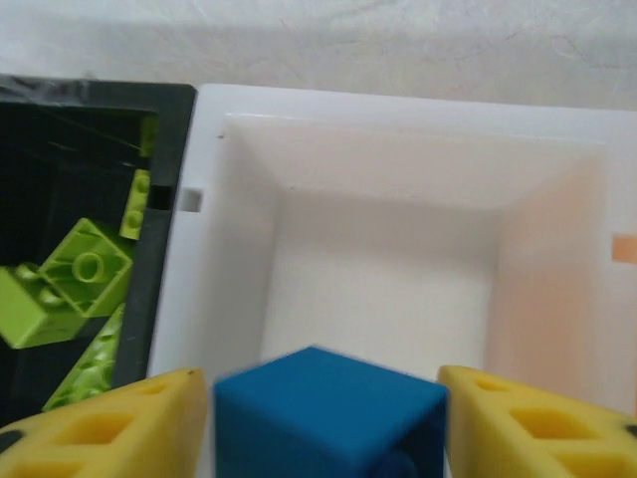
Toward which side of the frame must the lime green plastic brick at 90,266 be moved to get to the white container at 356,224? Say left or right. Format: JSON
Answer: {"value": "right"}
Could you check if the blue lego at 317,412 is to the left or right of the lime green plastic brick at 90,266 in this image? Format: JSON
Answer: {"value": "right"}
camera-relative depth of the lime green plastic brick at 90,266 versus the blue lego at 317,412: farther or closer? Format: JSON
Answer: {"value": "farther"}
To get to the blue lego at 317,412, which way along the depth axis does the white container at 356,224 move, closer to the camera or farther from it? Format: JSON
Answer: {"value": "closer"}
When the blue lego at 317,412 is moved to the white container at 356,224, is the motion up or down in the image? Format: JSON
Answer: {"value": "up"}
